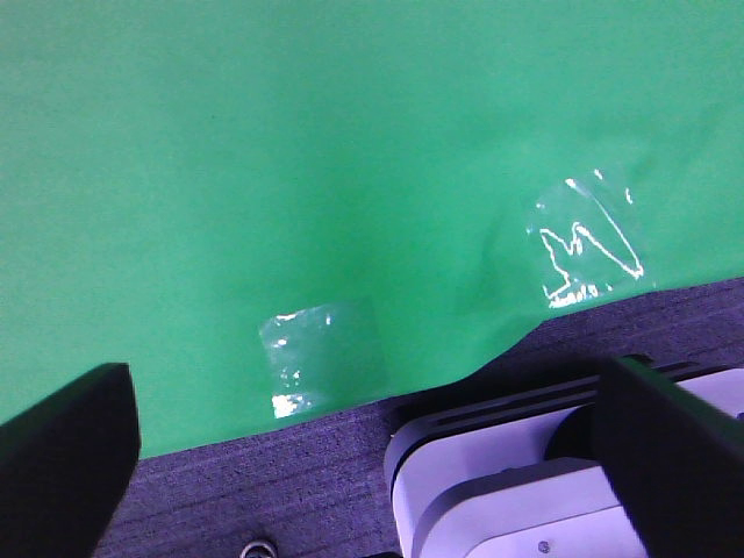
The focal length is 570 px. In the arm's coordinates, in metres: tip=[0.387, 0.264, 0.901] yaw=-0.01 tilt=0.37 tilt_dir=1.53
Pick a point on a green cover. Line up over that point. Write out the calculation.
Green cover: pixel (221, 167)
Spot straight below the gripper: (357, 318)
Error right in the picture: about -0.069 m
Error up in the picture: about 0.073 m
Picture right, in the arm's axes = (cos(yaw), sin(yaw)) = (cos(-0.01), sin(-0.01)) = (1.000, -0.010)
Picture up, in the arm's axes = (-sin(yaw), cos(yaw)) = (0.010, 1.000)
Move = error right * picture right + error up * picture up = -0.069 * (1.000, -0.010) + 0.073 * (0.010, 1.000) = (-0.068, 0.074) m
Target = tip + move = (0.387, 0.264) + (-0.068, 0.074) = (0.319, 0.338) m
Length of the move = sqrt((-0.068)^2 + 0.074^2) = 0.100 m
Lined up before moving (within 0.02 m)? 0.100 >= 0.02, so no
